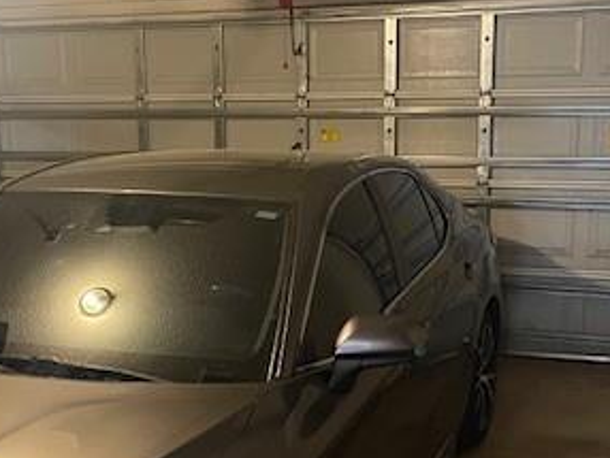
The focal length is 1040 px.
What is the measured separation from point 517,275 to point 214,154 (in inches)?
142

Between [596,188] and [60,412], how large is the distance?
15.3ft

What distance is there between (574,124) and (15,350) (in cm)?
448

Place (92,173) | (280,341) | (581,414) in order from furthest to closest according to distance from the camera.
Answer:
(581,414) > (92,173) > (280,341)

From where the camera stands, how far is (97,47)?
24.3ft

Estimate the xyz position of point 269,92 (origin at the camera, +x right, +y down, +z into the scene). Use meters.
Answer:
(-0.24, -0.89, 6.91)

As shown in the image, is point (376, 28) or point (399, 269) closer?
point (399, 269)

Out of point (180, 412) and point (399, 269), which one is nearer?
point (180, 412)

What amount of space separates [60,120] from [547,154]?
3474 millimetres

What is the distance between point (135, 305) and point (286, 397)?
0.47 m

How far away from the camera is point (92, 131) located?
7.46 metres

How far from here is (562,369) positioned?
6.14m

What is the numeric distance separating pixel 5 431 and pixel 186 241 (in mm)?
830

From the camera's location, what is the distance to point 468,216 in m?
4.60

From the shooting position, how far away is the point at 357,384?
2720 millimetres

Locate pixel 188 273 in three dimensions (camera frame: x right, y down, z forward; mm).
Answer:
(-300, 116, 2669)

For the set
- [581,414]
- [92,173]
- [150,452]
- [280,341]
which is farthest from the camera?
[581,414]

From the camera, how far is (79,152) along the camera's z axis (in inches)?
300

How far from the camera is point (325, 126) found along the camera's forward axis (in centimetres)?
682

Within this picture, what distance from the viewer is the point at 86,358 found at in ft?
8.00

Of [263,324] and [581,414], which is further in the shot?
[581,414]

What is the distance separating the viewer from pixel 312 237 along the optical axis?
2.81 metres

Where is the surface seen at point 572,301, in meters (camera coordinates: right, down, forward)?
(1.61, 0.44, 6.37)
